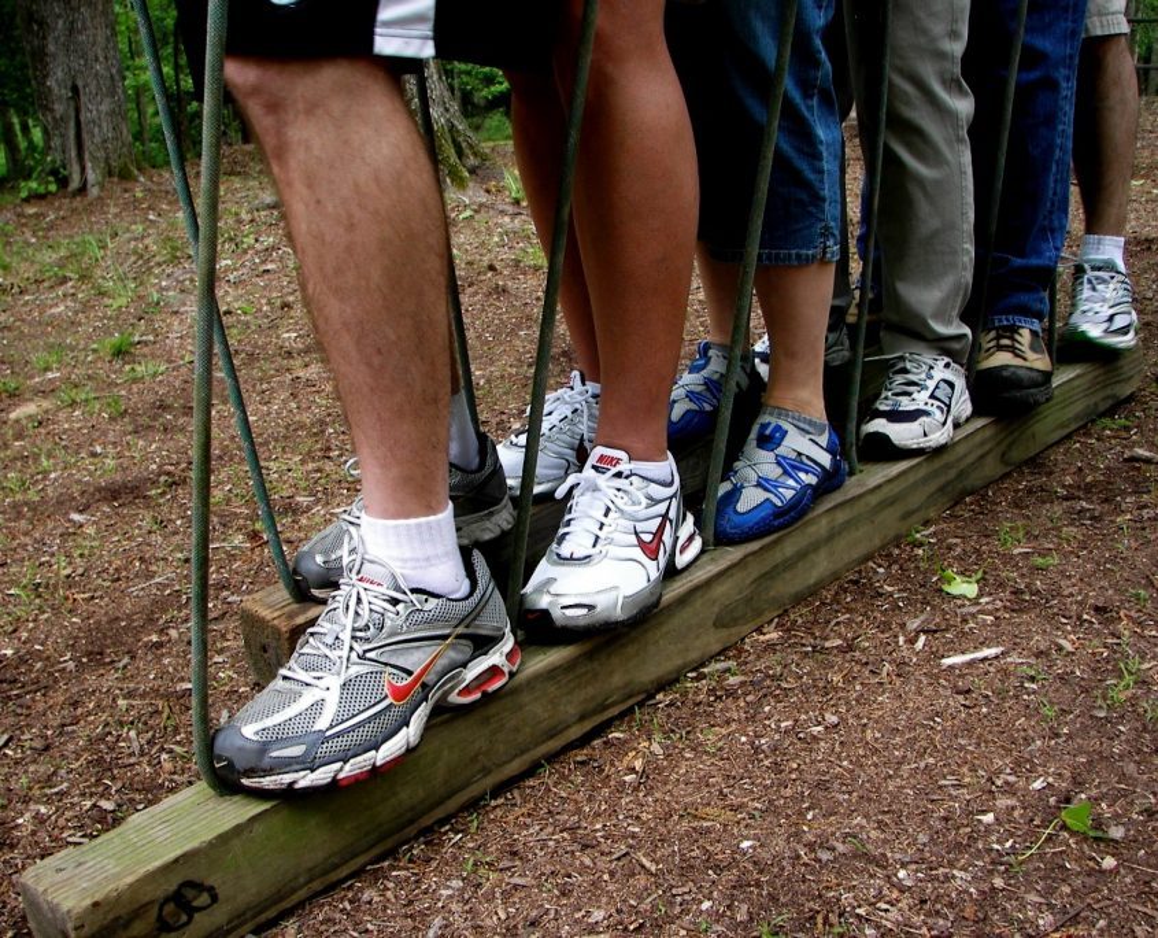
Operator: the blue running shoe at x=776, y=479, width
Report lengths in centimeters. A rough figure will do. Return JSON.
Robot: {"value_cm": 9}
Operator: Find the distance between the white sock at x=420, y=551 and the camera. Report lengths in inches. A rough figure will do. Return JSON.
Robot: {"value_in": 56}
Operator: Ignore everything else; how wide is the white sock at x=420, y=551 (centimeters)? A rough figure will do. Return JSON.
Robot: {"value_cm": 10}
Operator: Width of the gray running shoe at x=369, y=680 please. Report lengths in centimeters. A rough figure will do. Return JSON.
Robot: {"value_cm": 13}
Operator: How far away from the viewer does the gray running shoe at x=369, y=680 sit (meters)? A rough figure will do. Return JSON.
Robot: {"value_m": 1.39}
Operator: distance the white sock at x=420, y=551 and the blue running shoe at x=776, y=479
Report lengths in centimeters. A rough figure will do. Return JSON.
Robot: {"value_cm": 46}
